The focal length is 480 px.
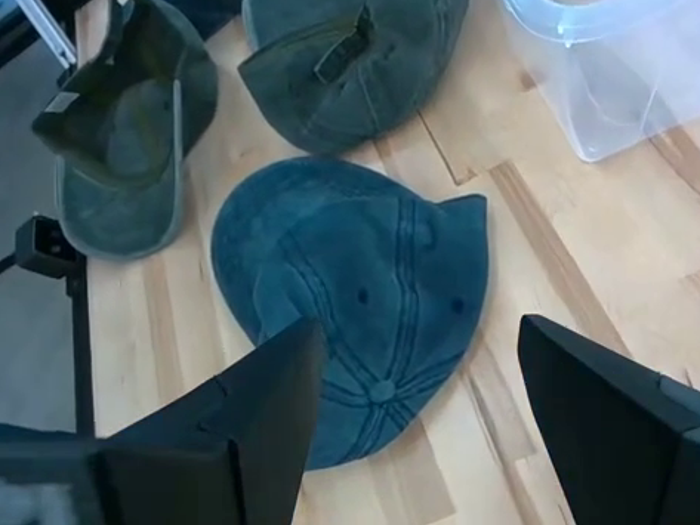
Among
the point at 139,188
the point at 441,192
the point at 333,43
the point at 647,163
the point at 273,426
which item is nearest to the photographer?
the point at 273,426

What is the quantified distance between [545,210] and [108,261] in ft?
1.336

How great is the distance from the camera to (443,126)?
373 millimetres

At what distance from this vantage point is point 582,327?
282 mm

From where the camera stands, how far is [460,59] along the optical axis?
15.25 inches

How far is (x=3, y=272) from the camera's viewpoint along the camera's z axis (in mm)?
1989

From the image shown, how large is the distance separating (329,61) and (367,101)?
0.077m

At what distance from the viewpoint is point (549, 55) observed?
35.3 cm

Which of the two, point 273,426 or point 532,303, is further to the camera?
point 532,303

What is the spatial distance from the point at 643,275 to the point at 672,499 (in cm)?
25.8

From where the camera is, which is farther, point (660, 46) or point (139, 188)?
point (139, 188)

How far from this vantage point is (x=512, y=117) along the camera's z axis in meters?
0.349

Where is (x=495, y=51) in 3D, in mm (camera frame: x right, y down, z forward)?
(116, -169, 375)

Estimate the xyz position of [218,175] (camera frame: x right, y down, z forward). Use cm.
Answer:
(-12.3, -8.2, 46.5)

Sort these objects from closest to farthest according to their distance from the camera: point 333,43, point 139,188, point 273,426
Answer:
point 273,426 < point 333,43 < point 139,188

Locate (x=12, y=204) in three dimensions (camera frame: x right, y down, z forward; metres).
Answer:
(-1.424, -0.244, 2.136)

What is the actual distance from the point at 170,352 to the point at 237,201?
0.141 m

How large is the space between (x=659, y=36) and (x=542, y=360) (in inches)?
13.36

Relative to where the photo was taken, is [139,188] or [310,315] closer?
[310,315]

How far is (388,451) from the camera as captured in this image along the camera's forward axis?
309mm

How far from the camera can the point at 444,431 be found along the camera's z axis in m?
0.298

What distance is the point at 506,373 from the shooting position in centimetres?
29.3

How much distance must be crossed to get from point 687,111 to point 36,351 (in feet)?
6.500
